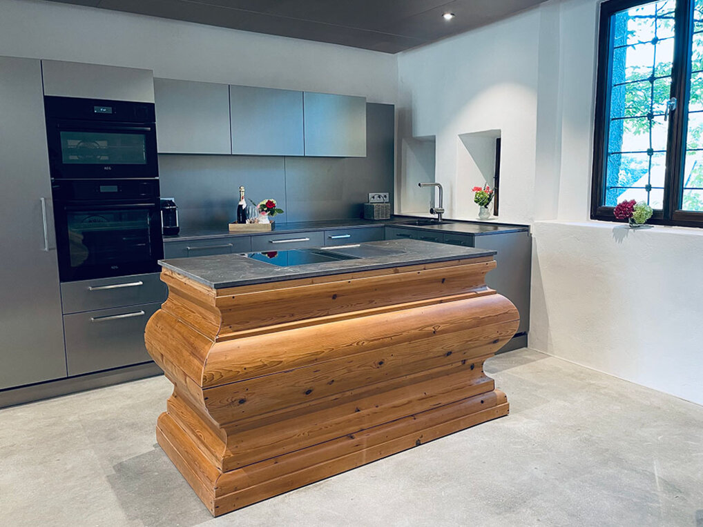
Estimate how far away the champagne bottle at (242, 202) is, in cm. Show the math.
Endpoints: (242, 185), (241, 223)
Real span: about 29.4 cm
Span in the image = sqrt((242 - 241)^2 + (223 - 185)^2) = 38 px
Focal length: about 540 px
Distance from the camera = focal length * real span / span in the image = 540 * 29.4 / 38 = 417.8 cm
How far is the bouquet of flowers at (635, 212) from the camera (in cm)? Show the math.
Endpoints: (613, 212), (652, 212)
Real span: about 25.2 cm
Span in the image = 652 - 613 = 39 px
Distance from the camera = focal length * real span / span in the image = 540 * 25.2 / 39 = 348.9 cm
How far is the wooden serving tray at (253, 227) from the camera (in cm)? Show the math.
Endpoints: (228, 228), (273, 226)
Real span: about 34.1 cm
Span in the image = sqrt((273 - 228)^2 + (228 - 226)^2) = 45 px
Distance from the camera = focal length * real span / span in the image = 540 * 34.1 / 45 = 409.2 cm
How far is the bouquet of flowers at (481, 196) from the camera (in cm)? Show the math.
Endpoints: (472, 191), (494, 191)
Real span: about 17.9 cm
Span in the image = 494 - 472 = 22 px
Distance from the camera = focal length * real span / span in the image = 540 * 17.9 / 22 = 439.4 cm
